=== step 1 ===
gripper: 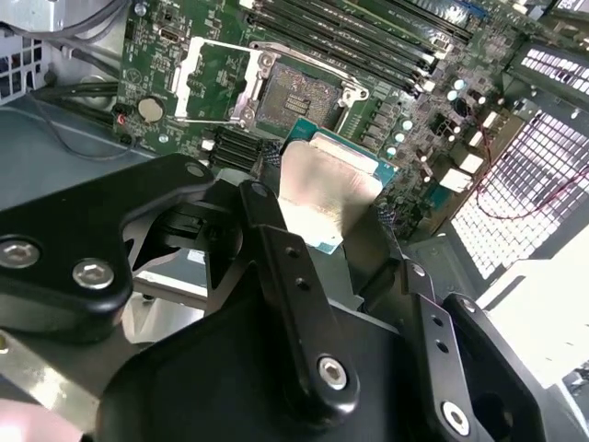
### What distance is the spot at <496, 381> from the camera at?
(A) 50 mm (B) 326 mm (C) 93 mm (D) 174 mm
(C) 93 mm

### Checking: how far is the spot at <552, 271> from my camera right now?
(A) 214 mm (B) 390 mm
(A) 214 mm

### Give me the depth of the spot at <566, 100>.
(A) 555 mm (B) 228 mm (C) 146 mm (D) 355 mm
(B) 228 mm

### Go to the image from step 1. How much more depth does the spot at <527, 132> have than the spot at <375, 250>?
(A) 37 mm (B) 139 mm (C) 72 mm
(B) 139 mm

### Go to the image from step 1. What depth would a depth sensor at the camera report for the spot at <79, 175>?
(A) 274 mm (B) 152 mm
(A) 274 mm

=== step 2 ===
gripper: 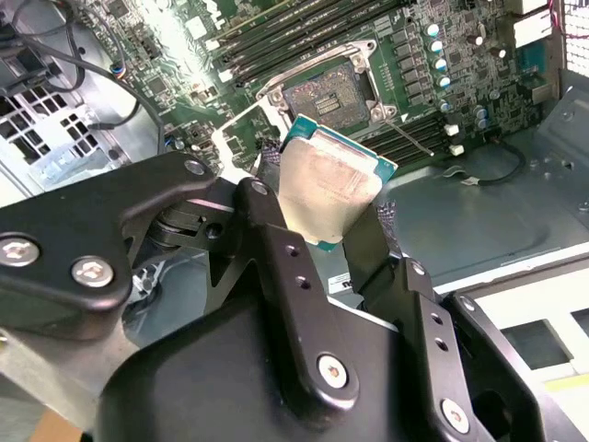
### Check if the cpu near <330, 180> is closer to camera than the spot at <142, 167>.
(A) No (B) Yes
(A) No

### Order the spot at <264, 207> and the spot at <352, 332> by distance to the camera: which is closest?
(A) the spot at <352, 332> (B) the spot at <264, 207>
(A) the spot at <352, 332>

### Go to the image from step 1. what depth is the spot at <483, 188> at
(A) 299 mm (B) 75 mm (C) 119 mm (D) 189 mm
(A) 299 mm

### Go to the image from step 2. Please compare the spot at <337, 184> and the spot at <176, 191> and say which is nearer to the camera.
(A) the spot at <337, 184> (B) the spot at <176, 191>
(B) the spot at <176, 191>

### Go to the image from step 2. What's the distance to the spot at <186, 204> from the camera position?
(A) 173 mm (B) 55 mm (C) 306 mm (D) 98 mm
(D) 98 mm

